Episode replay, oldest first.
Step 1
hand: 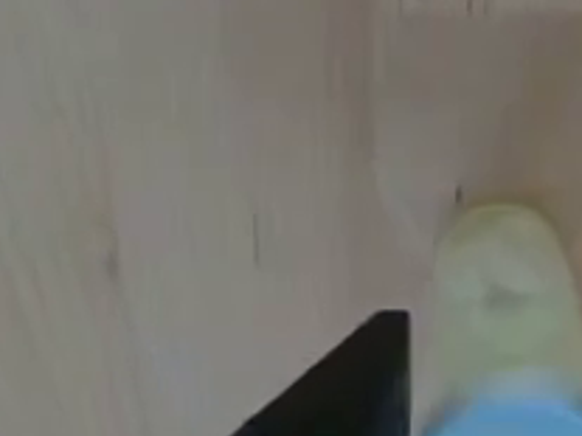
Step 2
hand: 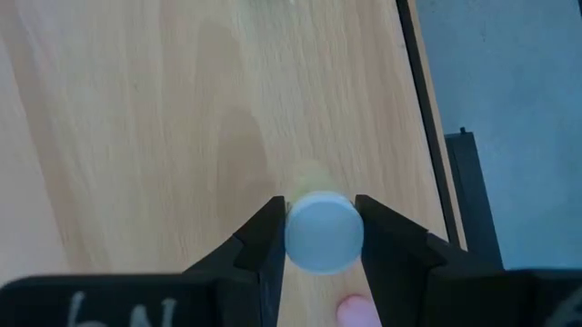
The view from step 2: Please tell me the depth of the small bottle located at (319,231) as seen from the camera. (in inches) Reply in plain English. Looks like 3.4 inches.
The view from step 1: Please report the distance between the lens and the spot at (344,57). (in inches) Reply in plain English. The depth is 5.8 inches.
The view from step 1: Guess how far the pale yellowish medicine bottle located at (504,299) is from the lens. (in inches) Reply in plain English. About 4.7 inches from the camera.
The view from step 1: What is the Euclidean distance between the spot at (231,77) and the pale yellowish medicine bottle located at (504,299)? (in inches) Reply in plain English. About 2.4 inches, straight-line.
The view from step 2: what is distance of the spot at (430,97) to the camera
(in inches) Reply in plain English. It's roughly 7.2 inches from the lens.
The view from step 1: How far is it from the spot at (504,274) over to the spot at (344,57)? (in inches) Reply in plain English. My estimate is 1.8 inches.
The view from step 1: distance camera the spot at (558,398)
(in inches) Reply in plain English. Roughly 3.7 inches from the viewpoint.
